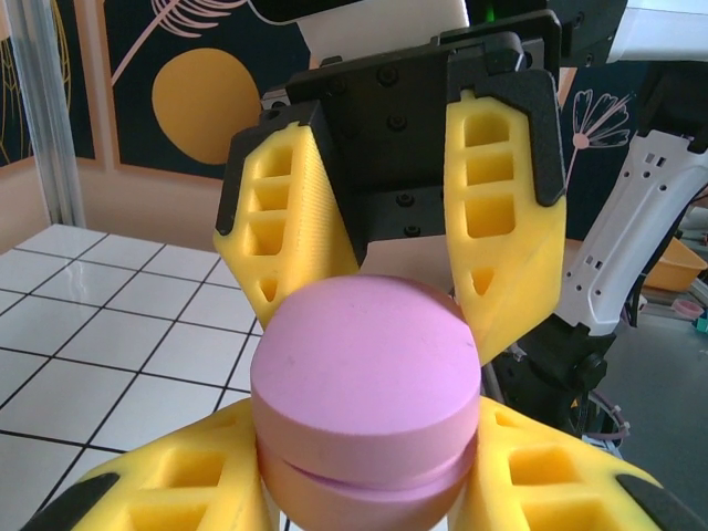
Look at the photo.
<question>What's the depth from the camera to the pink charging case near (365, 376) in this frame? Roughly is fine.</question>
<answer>Around 70 mm</answer>
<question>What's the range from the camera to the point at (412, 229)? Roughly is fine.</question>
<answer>Around 170 mm</answer>
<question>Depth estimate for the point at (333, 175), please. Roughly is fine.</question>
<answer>Around 143 mm</answer>
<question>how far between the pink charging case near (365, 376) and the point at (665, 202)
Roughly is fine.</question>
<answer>Around 424 mm</answer>
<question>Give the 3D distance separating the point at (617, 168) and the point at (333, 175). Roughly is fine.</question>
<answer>Around 730 mm</answer>
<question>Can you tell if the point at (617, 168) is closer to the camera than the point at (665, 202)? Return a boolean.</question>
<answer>False</answer>
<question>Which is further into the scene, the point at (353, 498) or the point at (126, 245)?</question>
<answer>The point at (126, 245)</answer>
